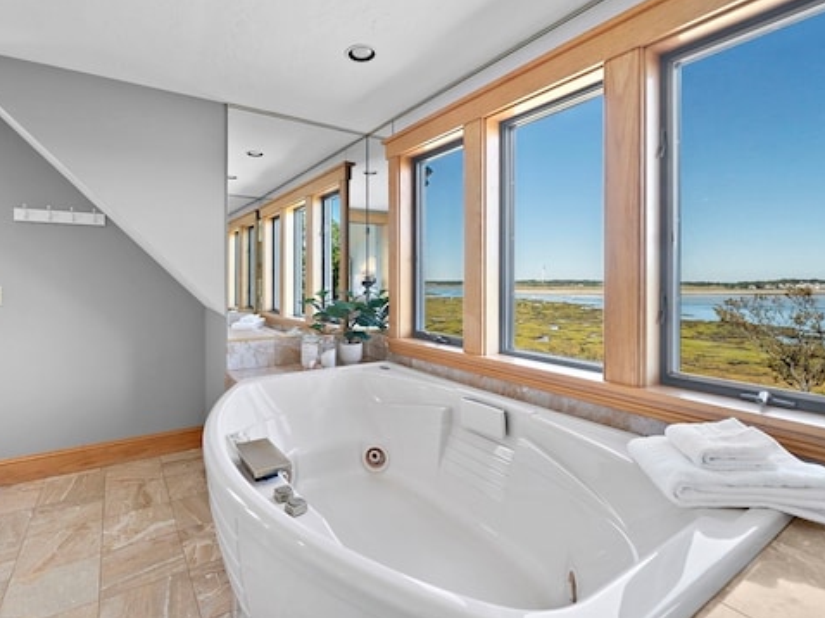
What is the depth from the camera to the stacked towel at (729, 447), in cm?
104.2
